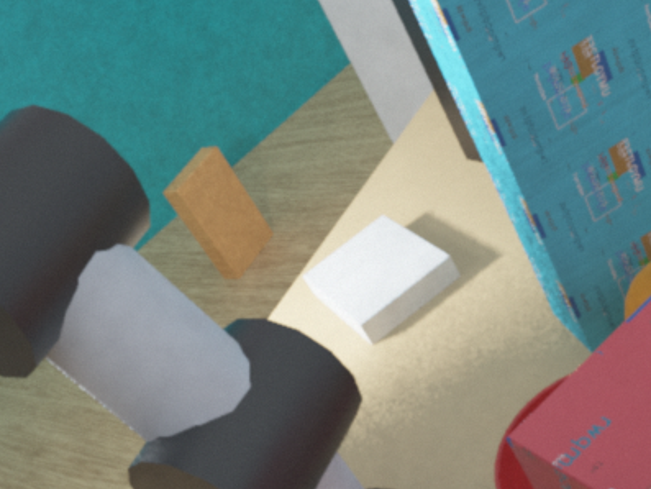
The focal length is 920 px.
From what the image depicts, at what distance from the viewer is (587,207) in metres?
0.621

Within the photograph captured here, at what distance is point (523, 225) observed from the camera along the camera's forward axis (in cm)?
64.9

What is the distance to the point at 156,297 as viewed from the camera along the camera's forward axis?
1.563 feet

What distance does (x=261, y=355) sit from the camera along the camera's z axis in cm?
50.5

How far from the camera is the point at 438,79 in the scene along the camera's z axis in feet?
3.000

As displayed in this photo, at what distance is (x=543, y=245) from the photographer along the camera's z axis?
62.7cm
